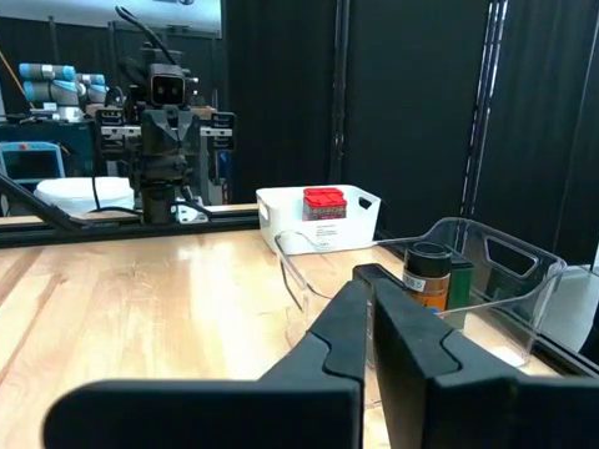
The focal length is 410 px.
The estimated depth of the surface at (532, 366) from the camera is 15 in.
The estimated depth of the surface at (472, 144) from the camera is 62 in.
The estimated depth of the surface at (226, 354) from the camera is 16 in.
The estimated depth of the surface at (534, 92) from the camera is 64 in.
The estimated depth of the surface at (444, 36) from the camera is 57 in.
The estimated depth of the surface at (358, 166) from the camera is 59 in.
